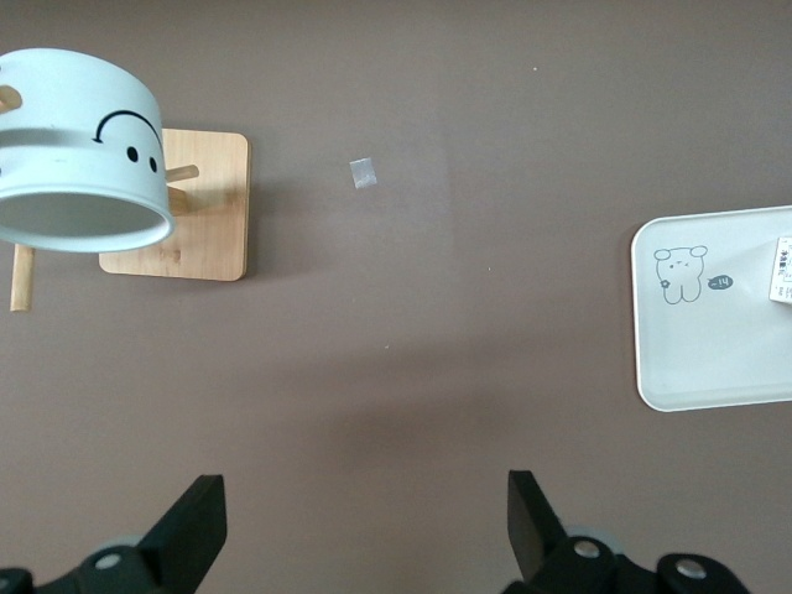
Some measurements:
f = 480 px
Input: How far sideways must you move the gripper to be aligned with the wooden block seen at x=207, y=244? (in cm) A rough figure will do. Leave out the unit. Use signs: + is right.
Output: -20
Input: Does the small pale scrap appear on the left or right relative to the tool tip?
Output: left
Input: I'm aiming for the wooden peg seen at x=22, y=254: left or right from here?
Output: left
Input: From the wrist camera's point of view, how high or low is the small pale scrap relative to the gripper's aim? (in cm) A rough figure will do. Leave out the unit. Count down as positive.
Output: -17
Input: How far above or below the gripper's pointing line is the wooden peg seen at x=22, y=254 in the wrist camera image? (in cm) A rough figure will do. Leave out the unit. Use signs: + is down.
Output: -8
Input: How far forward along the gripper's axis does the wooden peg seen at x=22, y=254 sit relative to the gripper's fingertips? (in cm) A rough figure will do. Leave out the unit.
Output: 14
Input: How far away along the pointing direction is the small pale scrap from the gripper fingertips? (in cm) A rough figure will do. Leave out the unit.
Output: 38
